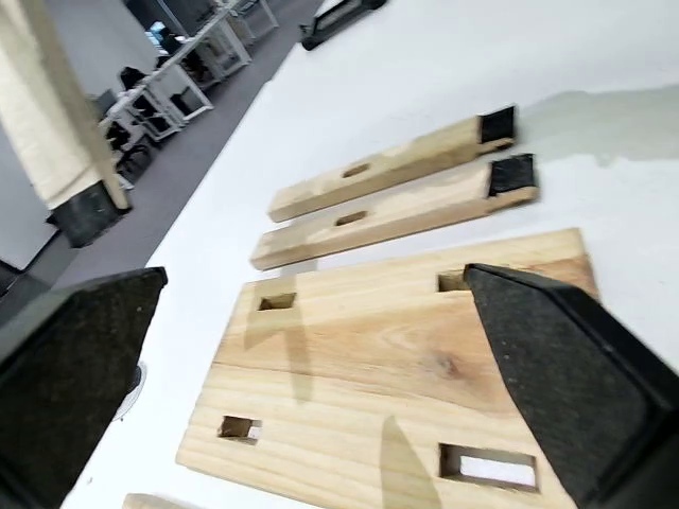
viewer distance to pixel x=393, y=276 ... 205 mm
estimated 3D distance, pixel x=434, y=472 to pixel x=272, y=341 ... 134 mm
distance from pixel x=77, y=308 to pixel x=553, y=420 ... 108 mm
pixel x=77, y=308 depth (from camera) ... 72 mm
